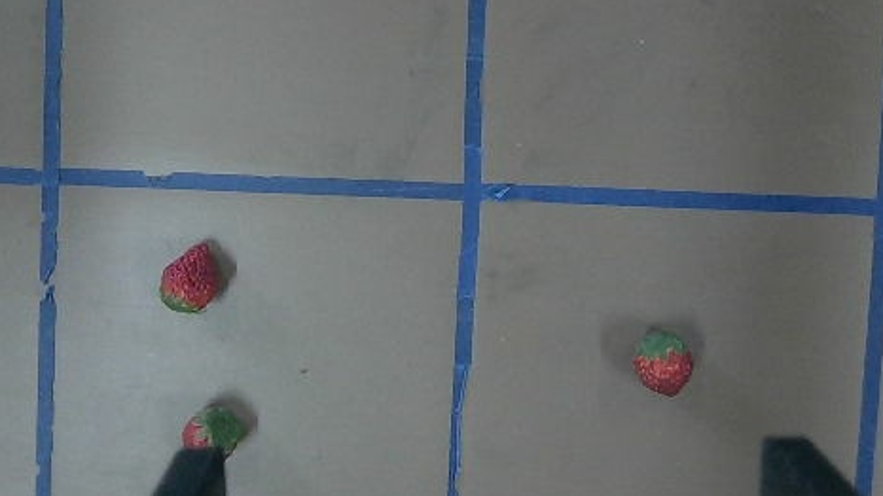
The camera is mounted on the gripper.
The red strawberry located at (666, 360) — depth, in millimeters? Around 479 millimeters.
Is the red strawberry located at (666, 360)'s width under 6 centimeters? Yes.
